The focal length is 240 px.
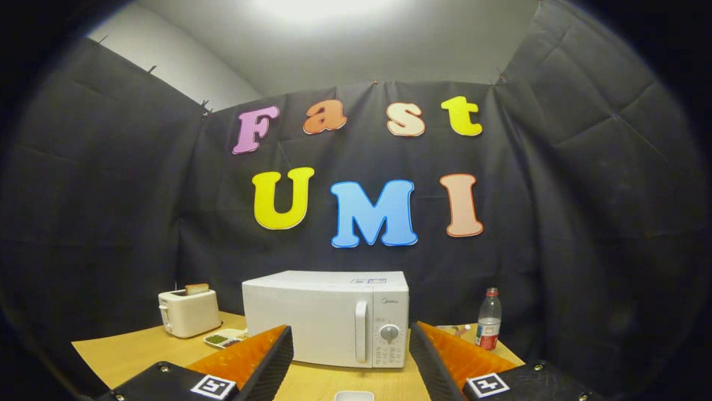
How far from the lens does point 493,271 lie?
0.809 metres

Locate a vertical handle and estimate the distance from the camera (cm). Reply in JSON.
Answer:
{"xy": [361, 331], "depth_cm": 43.0}

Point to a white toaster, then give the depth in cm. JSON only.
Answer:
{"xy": [189, 311], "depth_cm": 54.4}

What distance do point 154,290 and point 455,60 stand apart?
319.2 cm

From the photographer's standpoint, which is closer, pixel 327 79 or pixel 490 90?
pixel 490 90

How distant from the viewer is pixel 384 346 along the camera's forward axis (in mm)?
429

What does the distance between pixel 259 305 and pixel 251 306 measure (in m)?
0.025

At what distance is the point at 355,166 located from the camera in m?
1.047

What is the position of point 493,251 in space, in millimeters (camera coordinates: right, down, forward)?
(546, 213, 838)

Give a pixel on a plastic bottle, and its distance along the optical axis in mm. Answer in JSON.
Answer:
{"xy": [488, 320], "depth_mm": 437}

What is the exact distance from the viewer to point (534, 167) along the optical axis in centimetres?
81.4

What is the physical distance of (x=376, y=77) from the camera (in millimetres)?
2435

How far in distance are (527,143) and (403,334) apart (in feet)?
3.275

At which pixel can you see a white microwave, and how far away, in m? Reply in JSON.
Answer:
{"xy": [326, 317], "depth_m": 0.463}

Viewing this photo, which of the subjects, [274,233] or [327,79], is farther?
[327,79]

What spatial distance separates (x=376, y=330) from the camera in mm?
438

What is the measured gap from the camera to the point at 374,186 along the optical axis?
3.291 feet

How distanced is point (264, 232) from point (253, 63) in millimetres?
2367

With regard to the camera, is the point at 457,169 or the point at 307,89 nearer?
the point at 457,169

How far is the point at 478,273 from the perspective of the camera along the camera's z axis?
819 millimetres

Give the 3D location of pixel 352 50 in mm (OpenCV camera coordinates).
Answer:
(-30, -1780, 2052)
